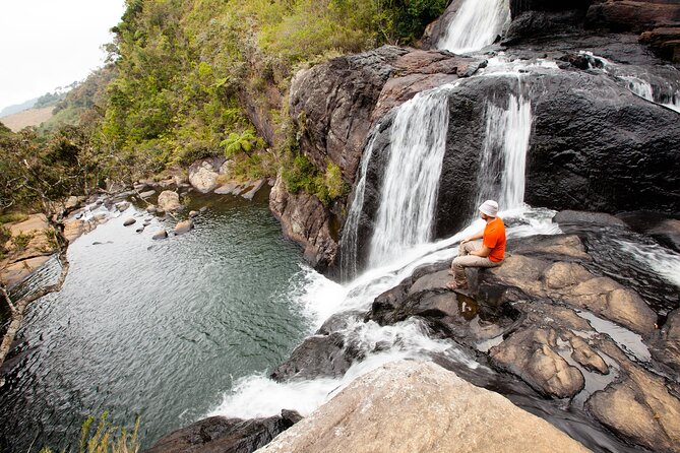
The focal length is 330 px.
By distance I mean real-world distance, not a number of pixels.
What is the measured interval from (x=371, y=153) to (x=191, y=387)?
8.62 meters

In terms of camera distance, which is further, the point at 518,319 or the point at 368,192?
the point at 368,192

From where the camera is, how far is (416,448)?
9.67 ft

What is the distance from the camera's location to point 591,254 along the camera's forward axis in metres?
6.22

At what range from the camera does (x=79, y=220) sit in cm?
2486

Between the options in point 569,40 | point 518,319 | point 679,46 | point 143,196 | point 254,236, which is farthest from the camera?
point 143,196

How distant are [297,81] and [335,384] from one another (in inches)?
533

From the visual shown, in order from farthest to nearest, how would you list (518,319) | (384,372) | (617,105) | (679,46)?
(679,46)
(617,105)
(518,319)
(384,372)

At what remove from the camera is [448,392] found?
349 cm

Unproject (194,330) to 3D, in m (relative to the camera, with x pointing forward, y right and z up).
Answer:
(10.95, -4.86, -3.48)

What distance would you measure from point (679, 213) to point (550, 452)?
23.2 ft

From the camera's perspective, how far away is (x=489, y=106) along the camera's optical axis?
8.94 m

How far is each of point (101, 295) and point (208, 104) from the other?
65.9 feet

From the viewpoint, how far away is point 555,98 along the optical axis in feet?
26.8

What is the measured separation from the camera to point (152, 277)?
14820 millimetres

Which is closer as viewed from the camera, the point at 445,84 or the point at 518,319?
the point at 518,319

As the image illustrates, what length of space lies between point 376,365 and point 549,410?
2.72 meters

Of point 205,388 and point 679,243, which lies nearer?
point 679,243

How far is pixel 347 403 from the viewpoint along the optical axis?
145 inches

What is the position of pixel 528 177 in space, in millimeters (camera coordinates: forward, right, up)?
(8539, 4907, 1286)

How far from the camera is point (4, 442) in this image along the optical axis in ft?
26.7

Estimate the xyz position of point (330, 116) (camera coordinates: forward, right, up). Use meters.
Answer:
(13.29, -0.37, 4.48)

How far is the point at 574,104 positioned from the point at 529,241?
3.77m
